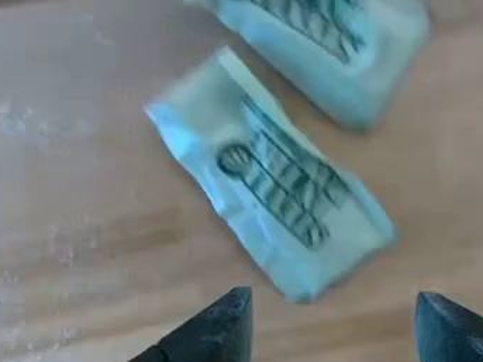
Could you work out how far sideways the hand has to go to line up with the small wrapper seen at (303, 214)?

9 mm to the left.

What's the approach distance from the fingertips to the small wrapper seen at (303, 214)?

9 mm.

